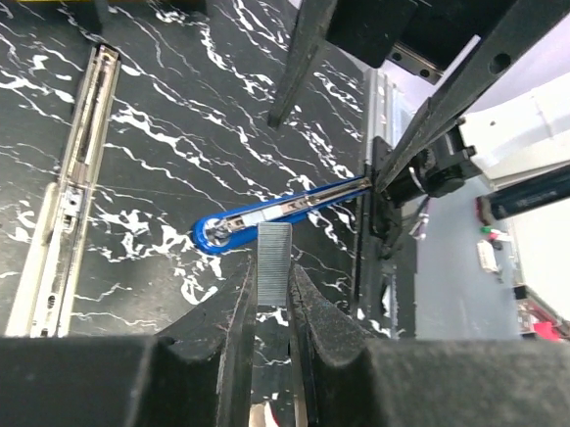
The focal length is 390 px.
- Please compare the point at (242, 132) and the point at (135, 117) and say which is nearer to the camera.
- The point at (135, 117)
- What is the distance between the point at (5, 243) and the point at (235, 405), measured point to point, in millimetres? Write numbers in words.
- Two hundred fifty millimetres
- i need the depth for the point at (115, 80)
Give it in millimetres. Write numbers in words.
- Three hundred thirty-seven millimetres
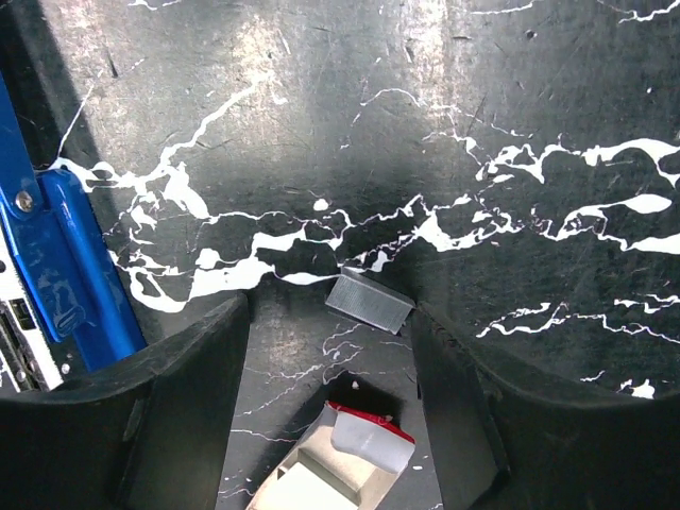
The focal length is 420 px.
- Please compare the point at (262, 394) and the point at (612, 177) and say which is nearer to the camera.
- The point at (612, 177)
- What is the distance between the point at (277, 265) and the point at (612, 177), measured point to point, in millimetres? Write numbers in words.
- One hundred sixteen millimetres
- i need the depth for the point at (24, 64)
Give it in millimetres. Write numbers in words.
- One hundred twenty-three millimetres
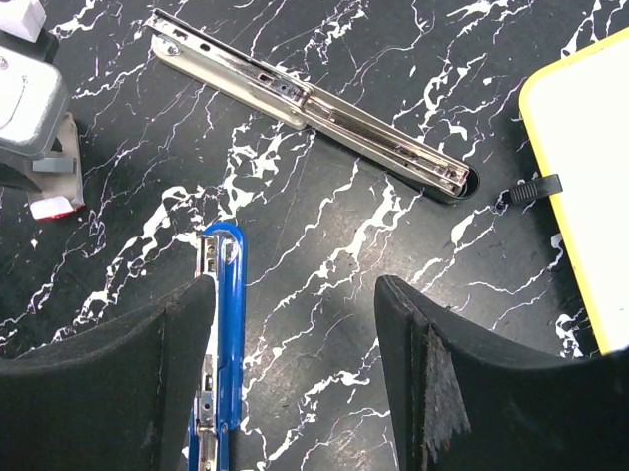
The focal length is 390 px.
- Please compare the point at (442, 404) and the point at (168, 367) and say which is nearer to the camera.
- The point at (442, 404)
- What is the distance between the point at (404, 75) and the point at (49, 93), measured point to point, in millimetres? Write numbers in words.
- Two hundred forty-seven millimetres
- i need the depth for the point at (23, 111)
Give it in millimetres. Write numbers in words.
- One hundred seventy-two millimetres
